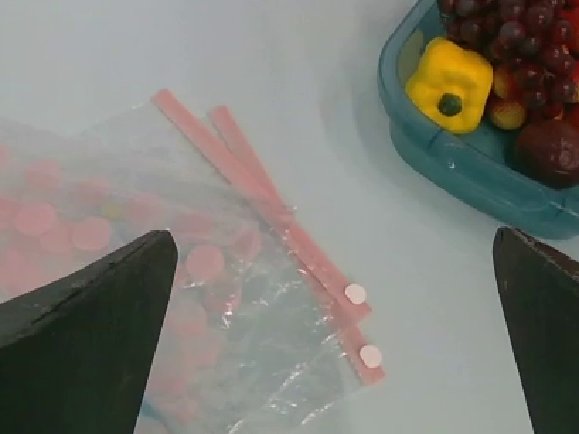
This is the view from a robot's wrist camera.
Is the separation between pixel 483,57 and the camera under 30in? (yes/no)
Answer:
yes
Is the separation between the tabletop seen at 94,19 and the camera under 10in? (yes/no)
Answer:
no
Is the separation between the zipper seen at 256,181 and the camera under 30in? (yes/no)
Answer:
yes
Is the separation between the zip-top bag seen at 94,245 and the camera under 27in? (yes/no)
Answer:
yes
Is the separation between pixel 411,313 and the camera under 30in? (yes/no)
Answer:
yes
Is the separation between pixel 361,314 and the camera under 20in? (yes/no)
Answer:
yes
